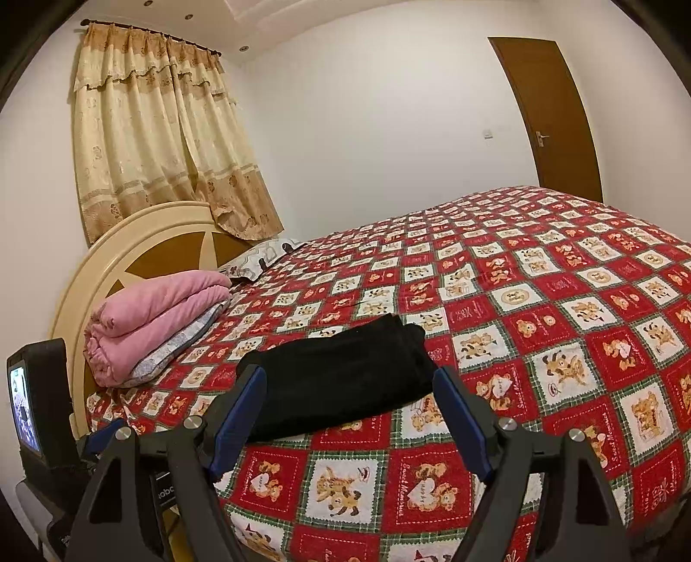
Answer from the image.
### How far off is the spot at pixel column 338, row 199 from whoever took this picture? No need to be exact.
227 centimeters

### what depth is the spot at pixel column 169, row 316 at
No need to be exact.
65 centimeters

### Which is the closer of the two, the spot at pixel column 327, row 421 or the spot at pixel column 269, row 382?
The spot at pixel column 327, row 421

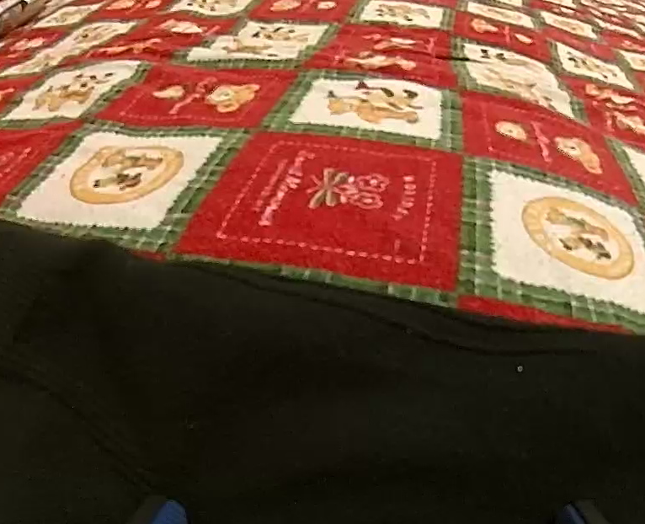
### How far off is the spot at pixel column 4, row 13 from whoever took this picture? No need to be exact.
50 centimeters

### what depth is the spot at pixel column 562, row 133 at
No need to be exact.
27 centimeters

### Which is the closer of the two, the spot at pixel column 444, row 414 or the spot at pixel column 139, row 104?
The spot at pixel column 444, row 414

